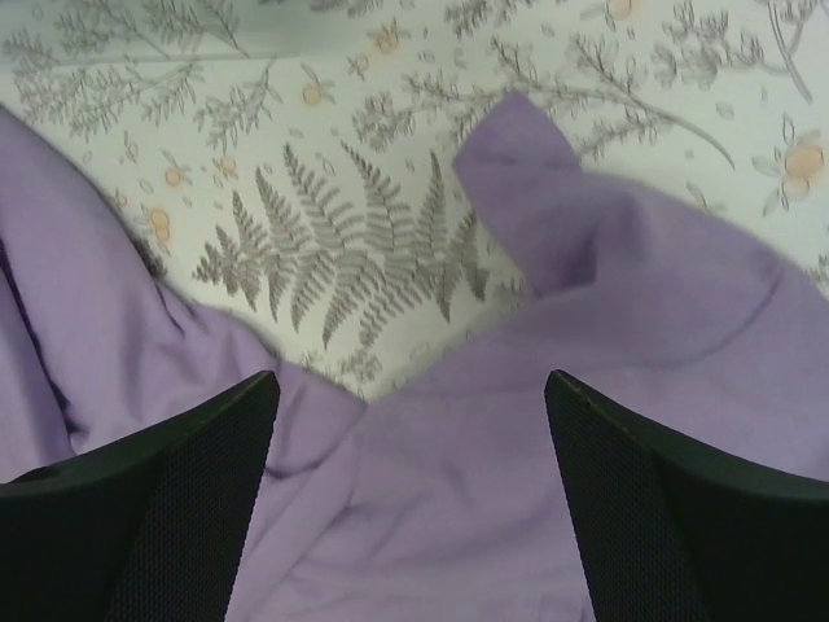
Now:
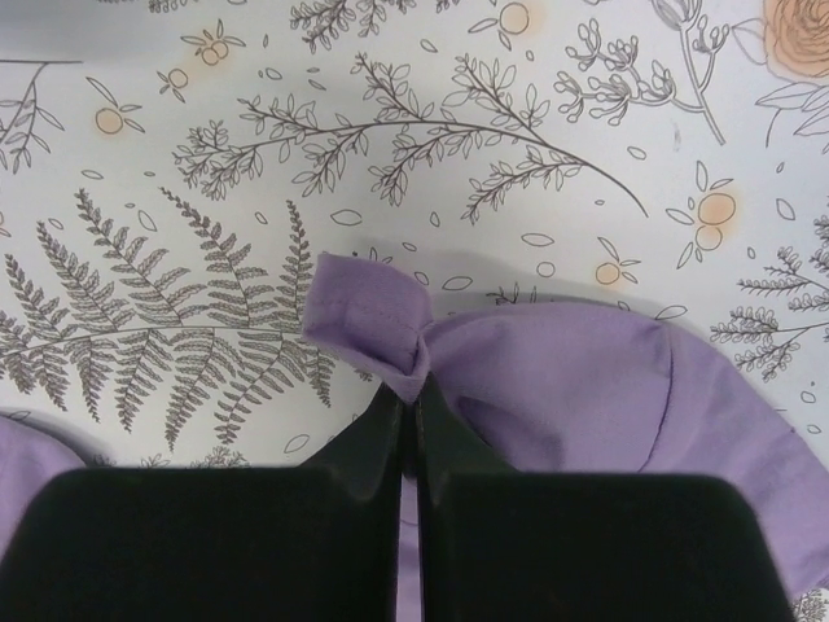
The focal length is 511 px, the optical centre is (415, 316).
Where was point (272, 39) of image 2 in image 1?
[430, 31]
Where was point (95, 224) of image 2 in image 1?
[293, 170]
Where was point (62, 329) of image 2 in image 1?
[261, 248]
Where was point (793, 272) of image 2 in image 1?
out of view
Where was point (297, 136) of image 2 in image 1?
[442, 104]
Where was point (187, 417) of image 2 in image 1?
[339, 323]
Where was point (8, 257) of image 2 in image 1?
[234, 193]
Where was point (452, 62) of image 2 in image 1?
[566, 42]
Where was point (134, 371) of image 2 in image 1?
[306, 283]
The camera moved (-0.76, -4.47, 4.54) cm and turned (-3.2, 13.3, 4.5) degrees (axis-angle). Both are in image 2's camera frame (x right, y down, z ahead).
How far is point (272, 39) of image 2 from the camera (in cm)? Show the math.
Same point in image 1: (430, 31)
Lens distortion: small
Corrected for the turn = (430, 31) rotated by (3.2, -13.3, -4.5) degrees = (283, -11)
Disparity in y = -11 - 39 = -50 px
Pixels from centre = -11 - 316 = -327 px
Depth = (focal length * move down - pixels from centre * move ahead) / disparity = (511 * (-4.47) - (-327) * 4.54) / (-50) = (-2284.17 - (-1484.58)) / (-50) = -799.59 / (-50) = 16.0 cm
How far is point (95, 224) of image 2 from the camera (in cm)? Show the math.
Same point in image 1: (293, 170)
Lens distortion: small
Corrected for the turn = (293, 170) rotated by (3.2, -13.3, -4.5) degrees = (140, 140)
Disparity in y = 140 - 224 = -84 px
Pixels from centre = 140 - 316 = -176 px
Depth = (focal length * move down - pixels from centre * move ahead) / disparity = (511 * (-4.47) - (-176) * 4.54) / (-84) = (-2284.17 - (-799.04)) / (-84) = -1485.13 / (-84) = 17.7 cm
